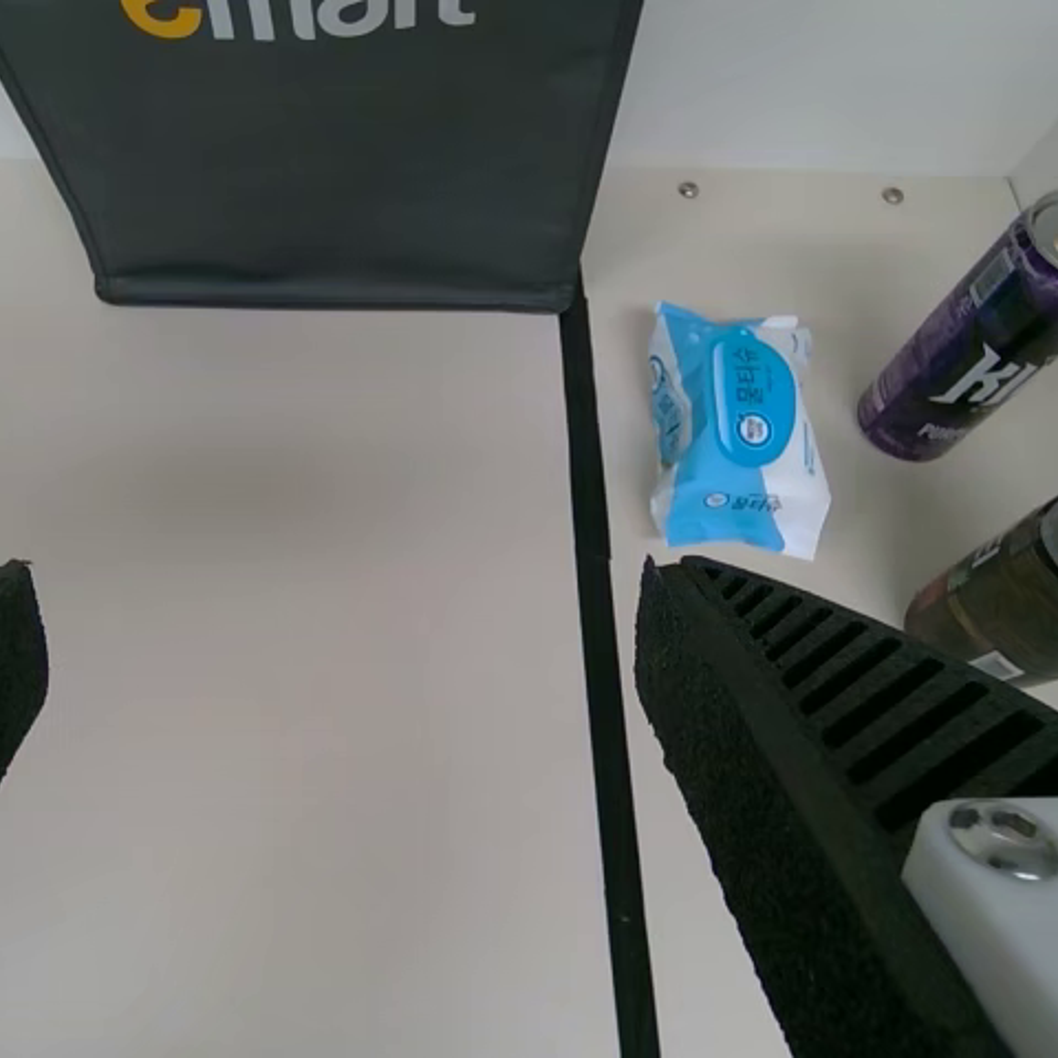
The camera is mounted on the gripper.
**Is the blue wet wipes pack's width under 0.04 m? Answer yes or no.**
no

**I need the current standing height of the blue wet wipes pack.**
The blue wet wipes pack stands 0.061 m high.

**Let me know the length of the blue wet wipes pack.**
Tip to tip, the blue wet wipes pack measures about 0.121 m.

